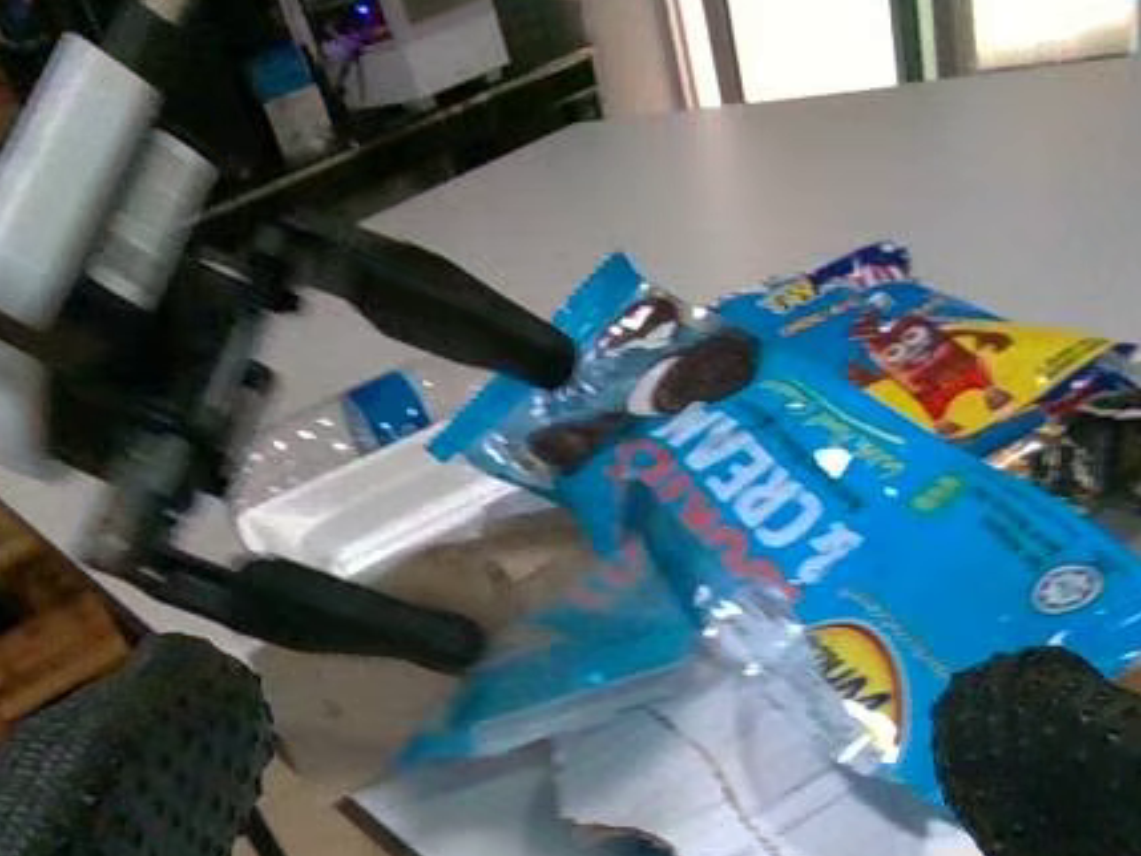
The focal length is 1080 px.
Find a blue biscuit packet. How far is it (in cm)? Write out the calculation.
Pixel: (849, 554)
Edge pixels: (726, 655), (894, 412)
Size in pixels = sqrt((894 - 726)**2 + (655 - 412)**2) = 295 px
True size ~ 6.9 cm
Distance from the camera = focal length * true size / size in pixels = 1080 * 6.9 / 295 = 25.3 cm
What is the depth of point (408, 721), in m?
0.292
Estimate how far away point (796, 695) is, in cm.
23.4
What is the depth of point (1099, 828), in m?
0.077
